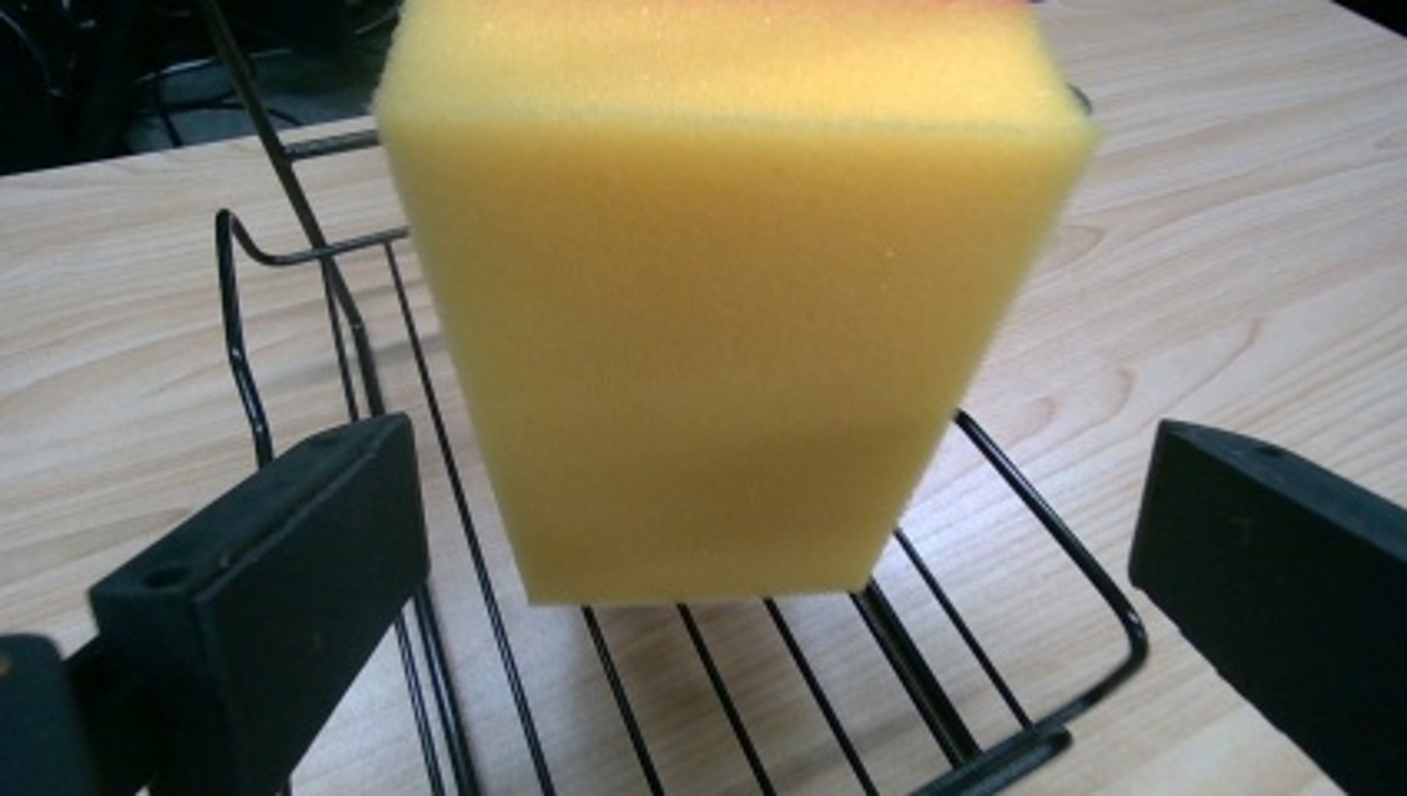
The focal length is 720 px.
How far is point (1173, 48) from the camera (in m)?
0.388
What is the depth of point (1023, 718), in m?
0.161
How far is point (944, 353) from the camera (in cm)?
9.1
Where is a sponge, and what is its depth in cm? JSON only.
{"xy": [715, 300], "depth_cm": 8.2}
